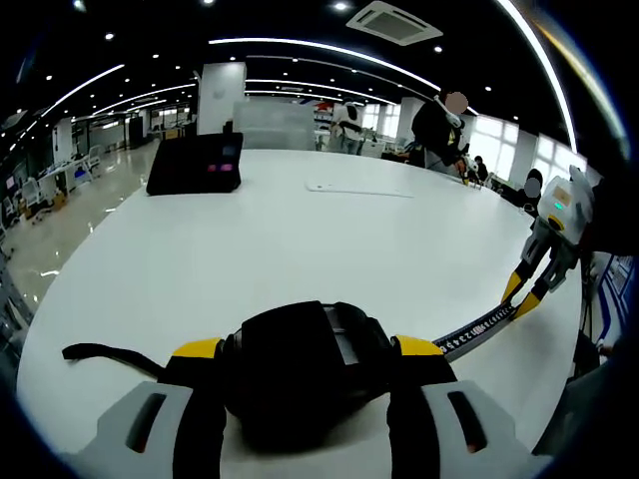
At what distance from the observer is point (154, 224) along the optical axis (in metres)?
0.279

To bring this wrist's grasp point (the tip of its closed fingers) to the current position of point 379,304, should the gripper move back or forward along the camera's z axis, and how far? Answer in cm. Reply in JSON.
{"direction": "forward", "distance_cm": 8.7}

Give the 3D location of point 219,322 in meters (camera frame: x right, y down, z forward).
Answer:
(-0.082, 0.068, 0.160)

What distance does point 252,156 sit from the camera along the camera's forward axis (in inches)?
30.67

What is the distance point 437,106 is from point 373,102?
5.914m

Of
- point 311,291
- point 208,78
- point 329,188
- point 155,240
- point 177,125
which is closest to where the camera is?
point 311,291

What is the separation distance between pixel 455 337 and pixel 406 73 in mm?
5232

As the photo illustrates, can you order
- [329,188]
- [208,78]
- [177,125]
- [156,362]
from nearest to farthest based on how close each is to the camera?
1. [156,362]
2. [329,188]
3. [208,78]
4. [177,125]

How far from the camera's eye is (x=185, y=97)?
365.0cm

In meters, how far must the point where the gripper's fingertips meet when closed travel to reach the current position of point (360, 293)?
0.109

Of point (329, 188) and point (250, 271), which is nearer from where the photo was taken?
point (250, 271)

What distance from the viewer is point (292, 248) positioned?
0.883 feet

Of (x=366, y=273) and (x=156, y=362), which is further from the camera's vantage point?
(x=366, y=273)

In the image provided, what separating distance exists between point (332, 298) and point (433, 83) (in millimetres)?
5459

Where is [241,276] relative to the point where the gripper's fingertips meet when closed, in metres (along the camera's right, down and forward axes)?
(-0.081, -0.023, 0.098)

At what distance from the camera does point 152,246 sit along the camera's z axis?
0.755 feet

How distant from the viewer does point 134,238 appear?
24.1cm

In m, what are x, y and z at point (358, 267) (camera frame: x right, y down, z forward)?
(0.054, 0.029, 0.251)

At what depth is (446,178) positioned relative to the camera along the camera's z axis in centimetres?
108.8

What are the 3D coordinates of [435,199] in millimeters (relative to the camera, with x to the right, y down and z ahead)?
(392, -144, 590)

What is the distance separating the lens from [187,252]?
23.3 centimetres

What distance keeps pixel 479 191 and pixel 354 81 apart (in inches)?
231.83

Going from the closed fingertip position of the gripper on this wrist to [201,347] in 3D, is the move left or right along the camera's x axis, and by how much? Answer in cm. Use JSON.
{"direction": "left", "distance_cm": 5.7}

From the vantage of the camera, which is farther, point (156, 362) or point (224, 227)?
point (224, 227)

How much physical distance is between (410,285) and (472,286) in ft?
0.370

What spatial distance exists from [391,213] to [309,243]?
225 mm

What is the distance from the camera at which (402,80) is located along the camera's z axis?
382.6 cm
